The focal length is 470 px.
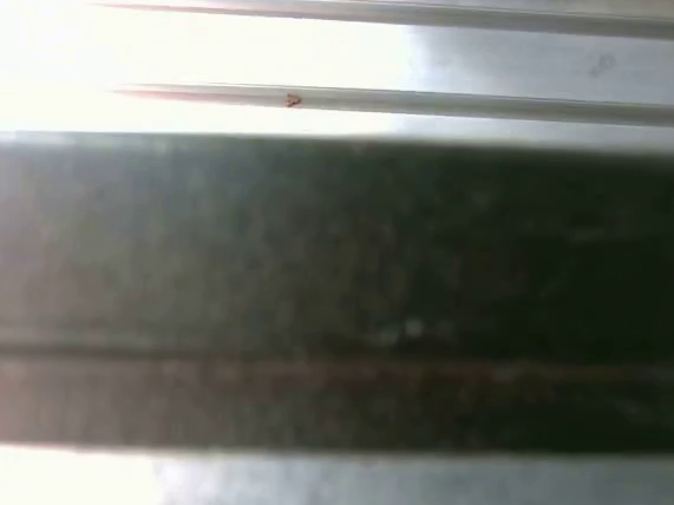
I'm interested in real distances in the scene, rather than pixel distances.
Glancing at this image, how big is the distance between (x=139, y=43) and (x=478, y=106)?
5.71 inches

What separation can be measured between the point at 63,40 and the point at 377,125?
5.35 inches

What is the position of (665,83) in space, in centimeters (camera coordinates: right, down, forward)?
(14.3, -7.4, 20.2)

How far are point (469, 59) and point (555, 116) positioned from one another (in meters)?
0.044

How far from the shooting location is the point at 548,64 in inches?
7.92

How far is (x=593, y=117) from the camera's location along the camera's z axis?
200 mm

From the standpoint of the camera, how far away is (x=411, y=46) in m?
0.200

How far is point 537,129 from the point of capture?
0.199 metres

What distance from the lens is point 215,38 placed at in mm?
197

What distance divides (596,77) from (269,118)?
0.466 ft

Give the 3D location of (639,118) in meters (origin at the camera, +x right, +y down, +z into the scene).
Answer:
(0.131, -0.058, 0.201)

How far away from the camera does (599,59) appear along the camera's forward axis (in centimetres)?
20.2

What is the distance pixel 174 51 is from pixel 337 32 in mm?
69

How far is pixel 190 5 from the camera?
0.198 meters

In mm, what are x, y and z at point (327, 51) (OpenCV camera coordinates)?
(-4, -85, 198)

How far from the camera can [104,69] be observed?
0.194 m

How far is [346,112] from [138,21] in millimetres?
96

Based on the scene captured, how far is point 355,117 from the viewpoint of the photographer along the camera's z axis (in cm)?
19.7
